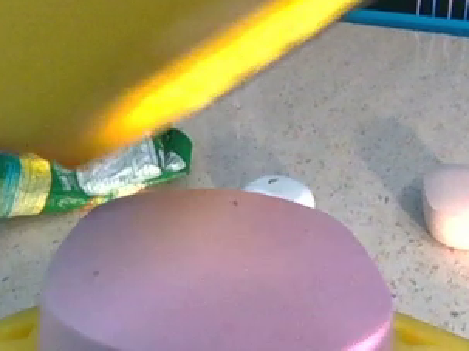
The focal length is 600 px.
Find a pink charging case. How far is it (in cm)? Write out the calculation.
Pixel: (215, 322)
Edges: (39, 341), (390, 341)
Size in the image = 390 - 39 = 351 px
Real size: about 3.4 cm
Distance = focal length * real size / size in the image = 600 * 3.4 / 351 = 5.8 cm
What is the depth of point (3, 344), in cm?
7.2
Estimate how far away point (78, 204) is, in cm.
40.6
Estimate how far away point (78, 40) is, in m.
0.039
